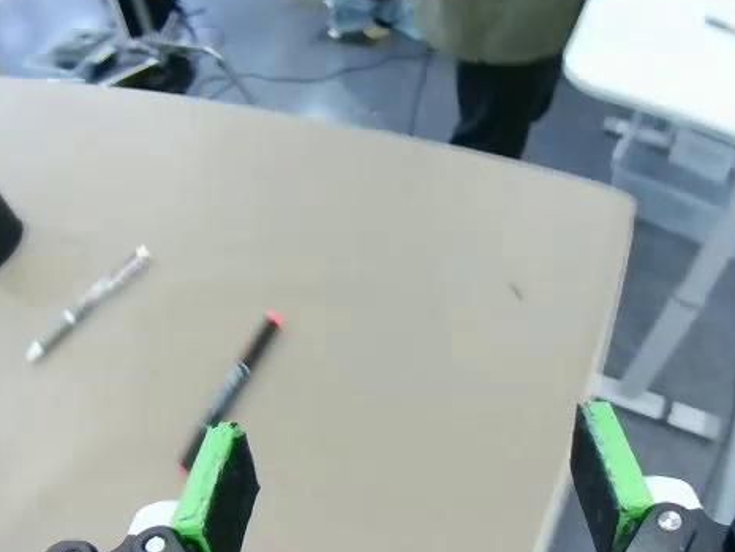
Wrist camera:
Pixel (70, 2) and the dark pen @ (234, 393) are 394cm apart.
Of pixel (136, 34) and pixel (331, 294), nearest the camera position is pixel (331, 294).
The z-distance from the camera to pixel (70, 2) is 323cm.
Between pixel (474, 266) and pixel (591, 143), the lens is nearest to pixel (474, 266).
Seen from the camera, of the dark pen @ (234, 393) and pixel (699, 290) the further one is pixel (699, 290).
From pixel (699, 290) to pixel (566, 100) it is 130cm.
